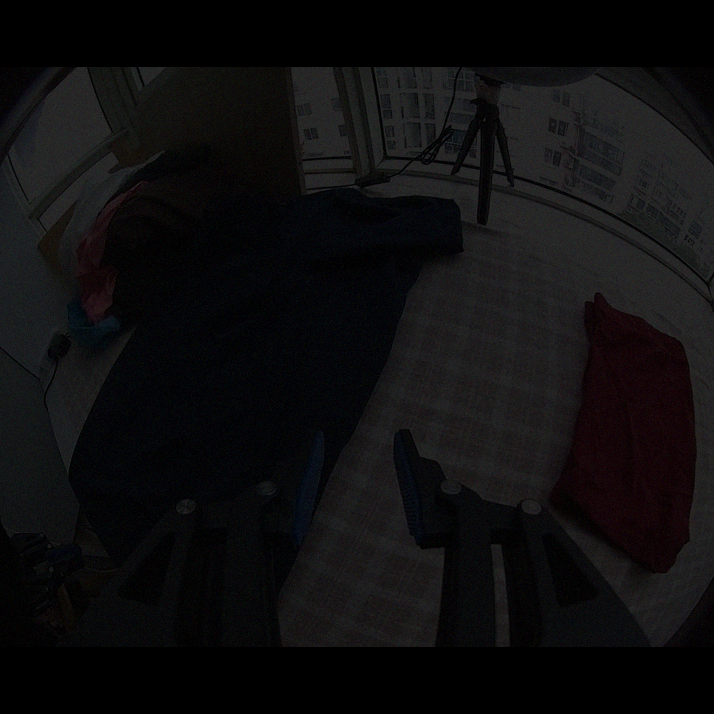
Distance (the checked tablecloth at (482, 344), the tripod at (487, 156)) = 26.9 cm
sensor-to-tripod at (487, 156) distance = 25.7 cm
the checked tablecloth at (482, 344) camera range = 22.9 cm
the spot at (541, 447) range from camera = 17.6 cm
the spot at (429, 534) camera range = 6.4 cm
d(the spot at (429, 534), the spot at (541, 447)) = 16.9 cm
